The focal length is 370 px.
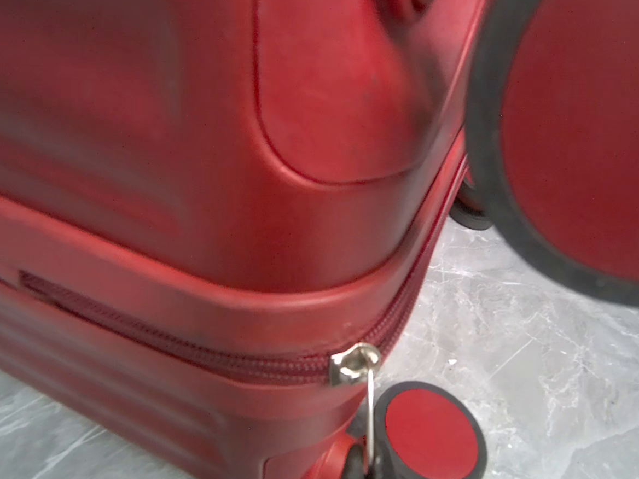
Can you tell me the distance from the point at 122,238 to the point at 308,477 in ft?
0.40

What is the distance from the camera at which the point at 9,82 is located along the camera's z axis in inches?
2.87

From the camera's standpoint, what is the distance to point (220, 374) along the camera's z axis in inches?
3.75

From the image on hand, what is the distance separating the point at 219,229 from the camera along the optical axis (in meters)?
0.07

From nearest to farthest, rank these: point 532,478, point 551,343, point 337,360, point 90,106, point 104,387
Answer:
point 90,106, point 337,360, point 104,387, point 532,478, point 551,343

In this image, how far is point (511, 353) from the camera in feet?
0.86

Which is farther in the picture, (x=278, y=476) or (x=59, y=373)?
(x=59, y=373)

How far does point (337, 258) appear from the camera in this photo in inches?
2.98

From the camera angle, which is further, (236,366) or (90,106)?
(236,366)

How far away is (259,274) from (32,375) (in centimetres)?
18.2

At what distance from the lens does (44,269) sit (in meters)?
0.10

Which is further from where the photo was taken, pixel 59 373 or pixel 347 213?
pixel 59 373

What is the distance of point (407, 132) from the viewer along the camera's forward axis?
0.222ft

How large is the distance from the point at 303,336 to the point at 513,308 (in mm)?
285

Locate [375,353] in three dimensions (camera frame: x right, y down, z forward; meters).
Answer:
(0.015, 0.028, 0.092)

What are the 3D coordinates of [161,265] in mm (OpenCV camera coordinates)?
(-32, 5, 81)

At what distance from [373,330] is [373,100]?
0.06m

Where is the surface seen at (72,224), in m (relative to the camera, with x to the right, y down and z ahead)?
(-0.051, -0.003, 0.087)

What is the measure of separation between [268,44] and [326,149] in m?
0.02

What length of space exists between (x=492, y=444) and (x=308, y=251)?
0.21 metres

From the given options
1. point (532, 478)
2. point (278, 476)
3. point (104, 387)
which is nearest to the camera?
point (278, 476)

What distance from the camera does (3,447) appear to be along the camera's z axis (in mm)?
197

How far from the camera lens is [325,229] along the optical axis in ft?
0.23
